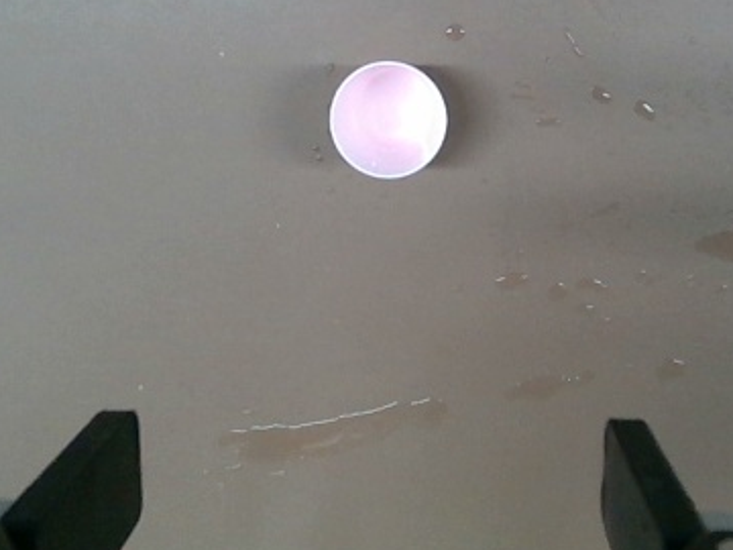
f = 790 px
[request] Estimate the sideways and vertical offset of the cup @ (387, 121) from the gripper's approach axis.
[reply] left: 1.5 cm; up: 5.8 cm
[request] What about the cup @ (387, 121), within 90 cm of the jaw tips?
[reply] yep
